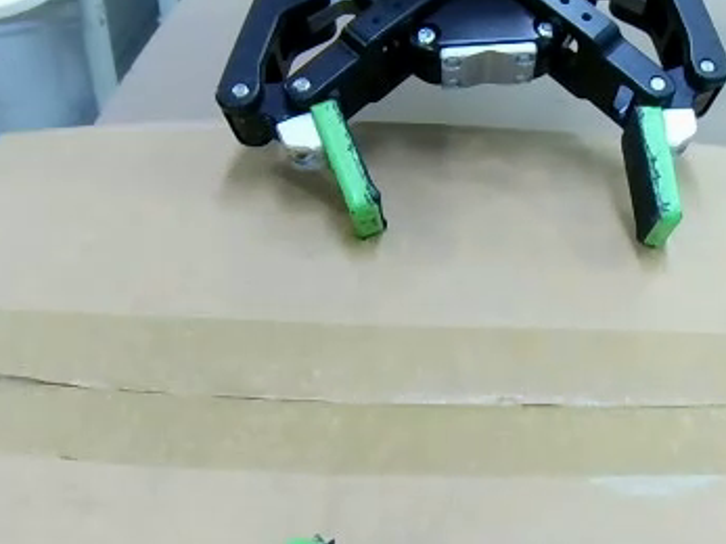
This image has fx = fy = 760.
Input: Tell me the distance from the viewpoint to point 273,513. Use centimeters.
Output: 16.1 centimeters
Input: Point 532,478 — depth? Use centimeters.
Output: 16.4 centimeters
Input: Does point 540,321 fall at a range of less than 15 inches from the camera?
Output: yes
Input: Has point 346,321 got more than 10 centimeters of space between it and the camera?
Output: yes
